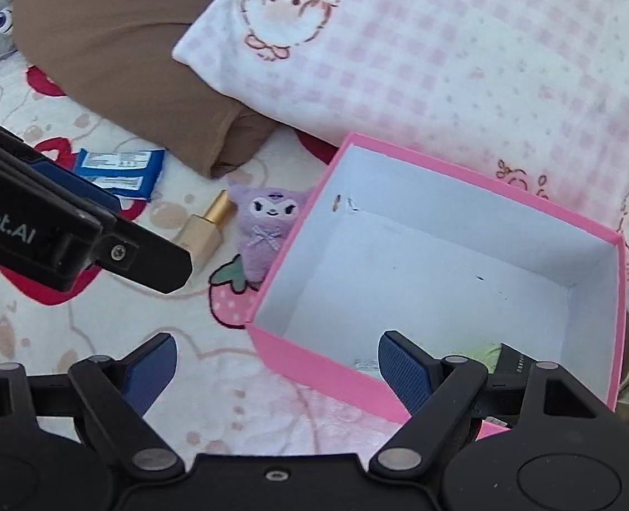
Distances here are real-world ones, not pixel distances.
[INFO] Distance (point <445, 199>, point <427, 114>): 9.3cm
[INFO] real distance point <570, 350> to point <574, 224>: 12.2cm
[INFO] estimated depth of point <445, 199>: 38.3cm
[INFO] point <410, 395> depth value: 10.8cm
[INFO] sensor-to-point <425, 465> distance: 5.5cm
